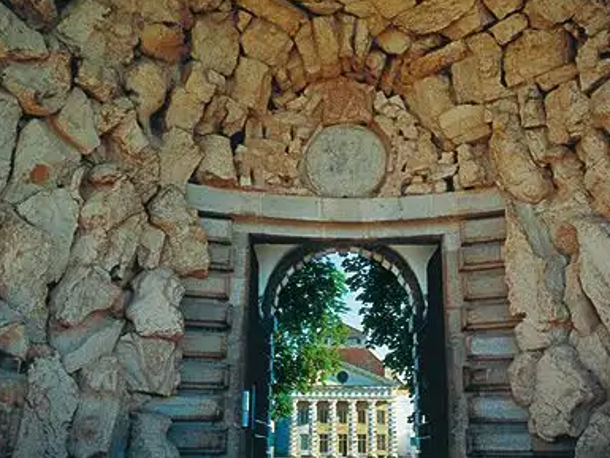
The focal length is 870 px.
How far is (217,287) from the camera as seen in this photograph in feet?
33.1

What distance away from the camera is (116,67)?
954 centimetres

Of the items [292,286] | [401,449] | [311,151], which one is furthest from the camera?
[401,449]

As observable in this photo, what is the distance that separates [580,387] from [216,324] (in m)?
4.11

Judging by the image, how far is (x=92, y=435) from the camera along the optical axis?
8.49 m

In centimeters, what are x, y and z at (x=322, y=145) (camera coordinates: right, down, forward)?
(22, -103, 1077)

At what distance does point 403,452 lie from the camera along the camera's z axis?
146 ft

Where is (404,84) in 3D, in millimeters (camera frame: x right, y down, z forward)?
(1212, -1746, 10550)

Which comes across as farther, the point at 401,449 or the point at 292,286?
the point at 401,449

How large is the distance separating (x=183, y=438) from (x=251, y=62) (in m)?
4.32

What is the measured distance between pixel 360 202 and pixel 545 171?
7.42 ft

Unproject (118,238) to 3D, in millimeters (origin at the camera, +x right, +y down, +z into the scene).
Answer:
(-1961, 104, 9259)

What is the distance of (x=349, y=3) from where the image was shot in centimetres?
990

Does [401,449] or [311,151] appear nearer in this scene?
[311,151]

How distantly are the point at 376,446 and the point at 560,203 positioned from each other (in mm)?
37527

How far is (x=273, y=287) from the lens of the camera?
430 inches

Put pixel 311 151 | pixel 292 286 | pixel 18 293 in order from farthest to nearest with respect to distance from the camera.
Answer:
1. pixel 292 286
2. pixel 311 151
3. pixel 18 293

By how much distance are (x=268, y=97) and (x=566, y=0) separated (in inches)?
141

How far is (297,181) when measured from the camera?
418 inches

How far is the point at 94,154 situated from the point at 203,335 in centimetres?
233

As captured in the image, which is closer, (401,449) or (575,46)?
(575,46)

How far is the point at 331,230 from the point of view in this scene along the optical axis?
10.6 m

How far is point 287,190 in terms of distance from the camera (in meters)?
10.6
